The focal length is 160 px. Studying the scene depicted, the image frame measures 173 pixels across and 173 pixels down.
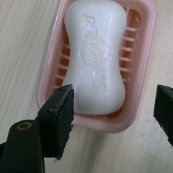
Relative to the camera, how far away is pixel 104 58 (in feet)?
0.38

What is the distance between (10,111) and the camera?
17.0cm

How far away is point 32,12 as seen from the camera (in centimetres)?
17.1

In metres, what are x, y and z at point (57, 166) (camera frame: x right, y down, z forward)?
(-0.030, 0.082, 0.163)

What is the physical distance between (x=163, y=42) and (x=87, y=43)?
91 mm

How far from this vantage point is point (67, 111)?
0.08 metres

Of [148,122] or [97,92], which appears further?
[148,122]

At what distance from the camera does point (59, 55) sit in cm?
14.4

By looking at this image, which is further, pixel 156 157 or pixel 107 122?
pixel 156 157

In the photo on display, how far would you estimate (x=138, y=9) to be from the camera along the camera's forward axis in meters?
0.14

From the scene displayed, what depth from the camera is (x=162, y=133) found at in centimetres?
15.4

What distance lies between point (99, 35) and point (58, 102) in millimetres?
64

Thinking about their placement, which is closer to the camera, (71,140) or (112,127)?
(112,127)

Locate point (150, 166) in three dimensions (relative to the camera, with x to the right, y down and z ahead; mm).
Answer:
(66, 82, 154)

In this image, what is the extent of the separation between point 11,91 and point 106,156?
120 millimetres

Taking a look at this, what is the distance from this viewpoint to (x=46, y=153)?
7.4 centimetres
